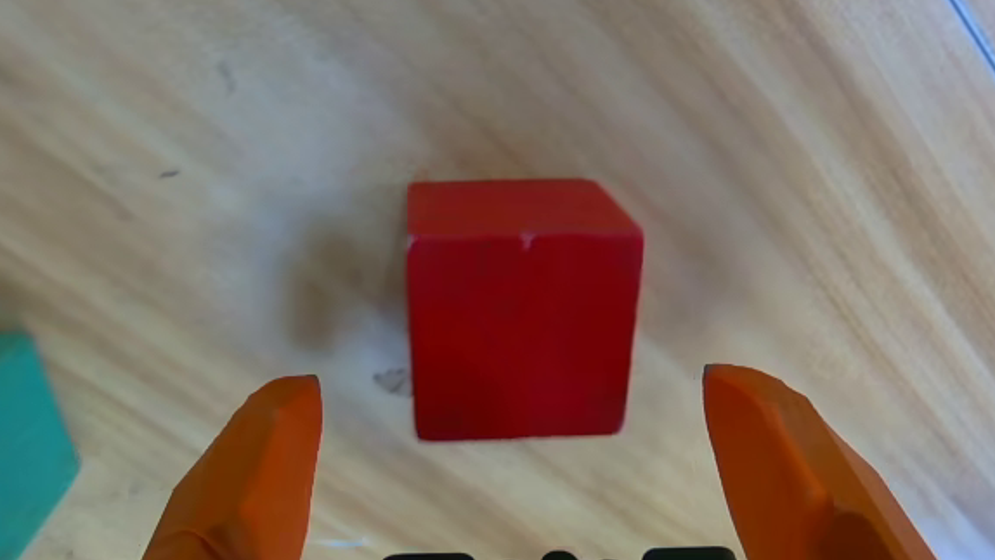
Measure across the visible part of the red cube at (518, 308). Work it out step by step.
Actual span: about 3.9 cm
Endpoints: (407, 312), (637, 305)
Apparent span = sqrt((637 - 407)^2 + (312 - 305)^2) = 230 px
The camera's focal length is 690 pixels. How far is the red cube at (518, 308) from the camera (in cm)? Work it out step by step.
Distance = focal length * actual span / apparent span = 690 * 3.9 / 230 = 11.7 cm
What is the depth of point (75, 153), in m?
0.137
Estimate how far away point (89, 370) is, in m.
0.160
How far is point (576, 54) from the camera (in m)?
0.135
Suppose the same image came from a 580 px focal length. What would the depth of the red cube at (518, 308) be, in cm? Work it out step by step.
Distance = focal length * actual span / apparent span = 580 * 3.9 / 230 = 9.8 cm
